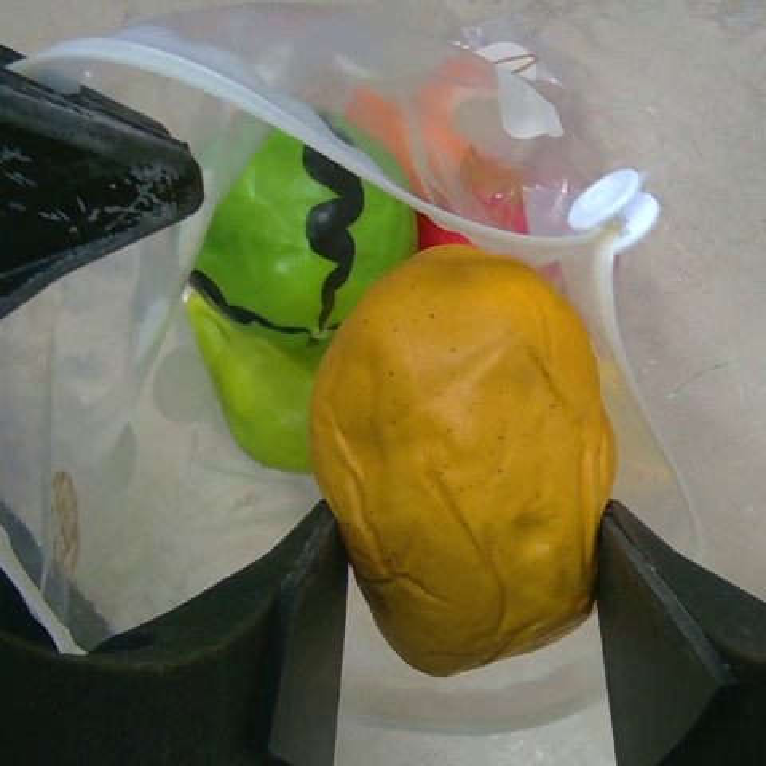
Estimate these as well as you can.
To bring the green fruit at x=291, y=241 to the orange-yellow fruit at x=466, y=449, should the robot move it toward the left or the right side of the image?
right
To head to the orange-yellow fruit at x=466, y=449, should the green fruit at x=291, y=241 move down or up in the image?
down
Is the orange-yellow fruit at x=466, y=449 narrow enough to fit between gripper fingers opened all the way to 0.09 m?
Yes
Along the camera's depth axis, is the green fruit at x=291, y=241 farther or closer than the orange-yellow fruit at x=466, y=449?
farther
